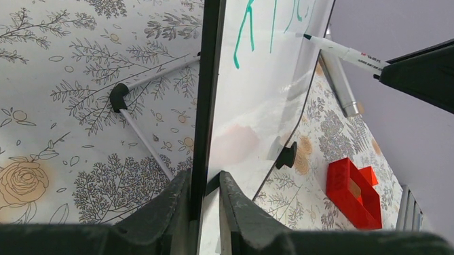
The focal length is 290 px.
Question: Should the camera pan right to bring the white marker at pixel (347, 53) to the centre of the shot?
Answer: Yes.

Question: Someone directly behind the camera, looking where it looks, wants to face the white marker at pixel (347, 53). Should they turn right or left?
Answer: Right.

